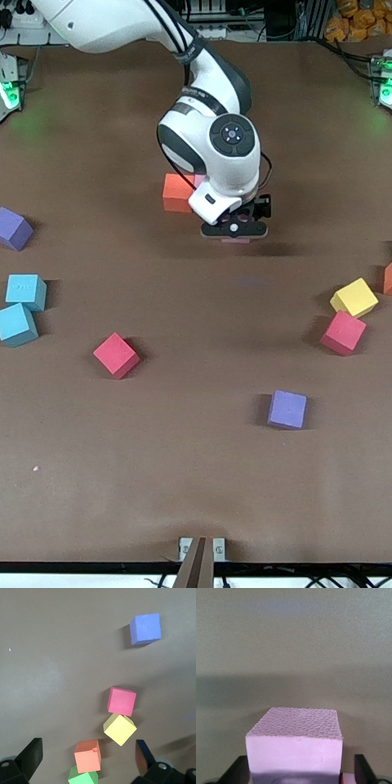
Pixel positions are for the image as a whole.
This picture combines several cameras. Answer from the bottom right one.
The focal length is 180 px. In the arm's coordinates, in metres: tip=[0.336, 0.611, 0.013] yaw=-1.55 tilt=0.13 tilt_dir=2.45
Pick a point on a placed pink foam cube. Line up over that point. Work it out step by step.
Placed pink foam cube: pixel (297, 758)
Going straight down, the gripper lands at: (302, 757)
Gap right in the image ≈ 0.004 m
Gap up in the image ≈ 0.028 m
Image right, in the arm's axes = (cos(yaw), sin(yaw)) = (cos(-1.55), sin(-1.55)) = (0.021, -1.000)
Image up, in the arm's axes = (-sin(yaw), cos(yaw)) = (1.000, 0.021)
Move = gap right × image right + gap up × image up = 0.004 × (0.021, -1.000) + 0.028 × (1.000, 0.021) = (0.028, -0.003) m
New position = tip + move = (0.336, 0.611) + (0.028, -0.003) = (0.364, 0.608) m
Distance to move = √(0.028² + (-0.003)²) = 0.028 m
Lined up before the move (within 0.02 m)? 0.028 ≥ 0.02, so no
